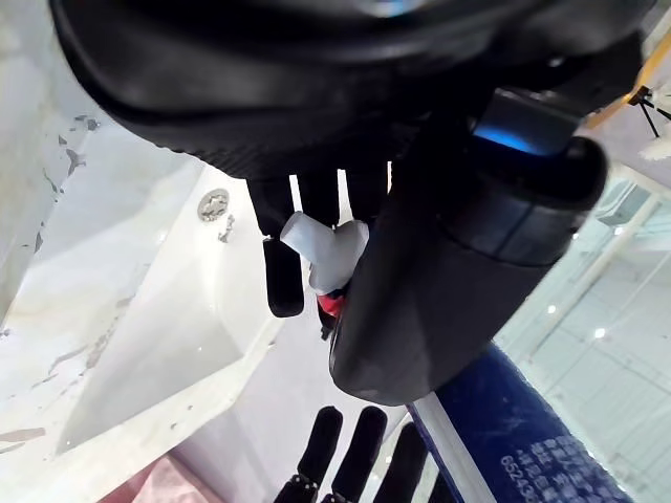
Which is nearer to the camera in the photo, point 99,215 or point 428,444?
point 428,444

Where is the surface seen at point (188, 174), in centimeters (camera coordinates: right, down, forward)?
(-11.7, -6.4, 22.7)

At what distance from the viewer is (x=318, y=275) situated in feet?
0.36

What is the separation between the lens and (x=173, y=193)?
22.7 cm

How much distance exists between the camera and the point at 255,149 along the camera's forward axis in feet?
0.23

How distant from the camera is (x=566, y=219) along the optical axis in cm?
4.7

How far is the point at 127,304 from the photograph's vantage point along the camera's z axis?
0.859 ft

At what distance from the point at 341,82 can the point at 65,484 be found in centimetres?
56.0

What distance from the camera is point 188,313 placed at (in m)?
0.53

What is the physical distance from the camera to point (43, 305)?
0.668ft

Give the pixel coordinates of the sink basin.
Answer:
[158, 303]

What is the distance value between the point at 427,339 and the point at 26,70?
0.23 m

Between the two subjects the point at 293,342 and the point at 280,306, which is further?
the point at 293,342

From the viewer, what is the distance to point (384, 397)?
83mm

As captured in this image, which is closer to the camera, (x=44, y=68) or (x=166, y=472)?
(x=44, y=68)

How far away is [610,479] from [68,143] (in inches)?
9.70

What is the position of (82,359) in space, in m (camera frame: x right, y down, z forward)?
(-0.224, 0.080, 0.263)

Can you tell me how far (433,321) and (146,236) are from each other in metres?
0.24
